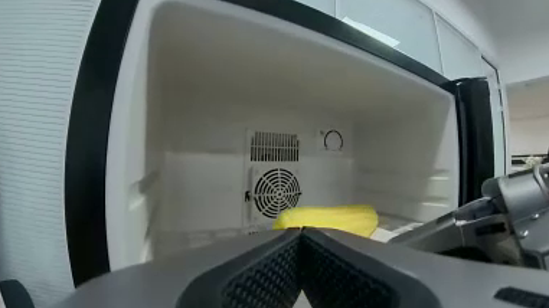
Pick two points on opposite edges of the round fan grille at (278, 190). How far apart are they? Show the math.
Real span ≈ 7.8 cm
Edges: (255, 204), (297, 179)
Span in the image = sqrt((297 - 255)^2 + (204 - 179)^2) = 49 px
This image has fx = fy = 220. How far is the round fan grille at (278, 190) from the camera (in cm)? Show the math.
Depth = focal length * real span / span in the image = 220 * 7.8 / 49 = 35.0 cm
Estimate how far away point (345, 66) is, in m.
0.186
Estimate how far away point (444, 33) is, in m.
1.690
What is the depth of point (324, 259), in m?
0.085
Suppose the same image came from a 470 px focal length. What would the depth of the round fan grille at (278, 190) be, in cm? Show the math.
Depth = focal length * real span / span in the image = 470 * 7.8 / 49 = 74.8 cm
